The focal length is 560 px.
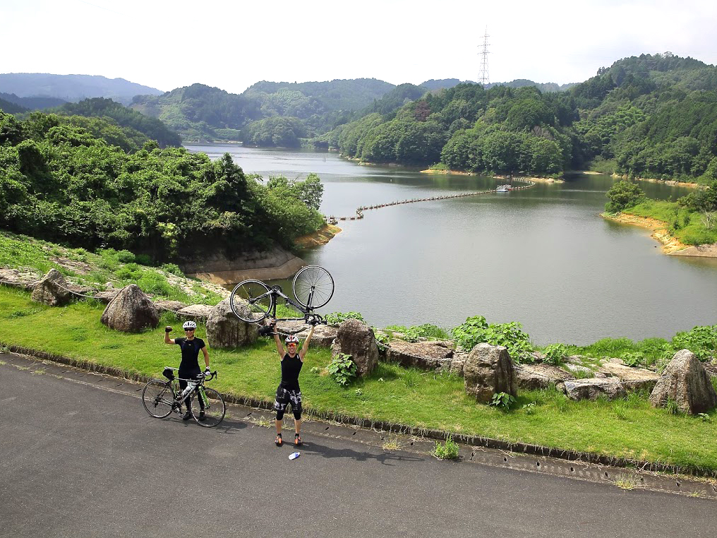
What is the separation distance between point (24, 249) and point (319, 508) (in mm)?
22090

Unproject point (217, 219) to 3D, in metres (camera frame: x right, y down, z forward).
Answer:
(-10.45, -3.62, 41.98)

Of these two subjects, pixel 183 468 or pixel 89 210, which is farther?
pixel 89 210

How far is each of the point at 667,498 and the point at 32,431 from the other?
10352 mm

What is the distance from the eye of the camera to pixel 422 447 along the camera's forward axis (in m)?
9.68

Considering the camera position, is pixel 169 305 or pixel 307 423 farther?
pixel 169 305

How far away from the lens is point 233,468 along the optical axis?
29.2 ft

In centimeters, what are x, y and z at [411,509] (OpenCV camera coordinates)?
(75, 339, 795)

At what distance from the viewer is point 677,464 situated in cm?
901

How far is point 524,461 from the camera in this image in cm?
930

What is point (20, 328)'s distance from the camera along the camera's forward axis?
14359 millimetres

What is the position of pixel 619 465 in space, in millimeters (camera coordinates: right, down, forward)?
(4282, 3219, 9163)

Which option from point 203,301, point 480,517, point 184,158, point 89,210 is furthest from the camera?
point 184,158

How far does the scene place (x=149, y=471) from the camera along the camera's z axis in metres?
8.72

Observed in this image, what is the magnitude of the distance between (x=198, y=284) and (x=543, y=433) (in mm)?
24615

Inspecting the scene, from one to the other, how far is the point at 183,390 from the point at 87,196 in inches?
1285

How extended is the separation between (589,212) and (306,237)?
43.0m

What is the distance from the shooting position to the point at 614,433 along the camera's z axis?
972 cm

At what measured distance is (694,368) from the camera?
10473 millimetres

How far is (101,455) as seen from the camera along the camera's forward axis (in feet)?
30.1

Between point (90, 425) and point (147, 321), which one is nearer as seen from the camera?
point (90, 425)

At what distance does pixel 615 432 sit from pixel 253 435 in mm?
6315

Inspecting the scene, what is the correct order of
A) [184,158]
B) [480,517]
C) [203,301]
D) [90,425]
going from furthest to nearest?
[184,158] > [203,301] > [90,425] > [480,517]
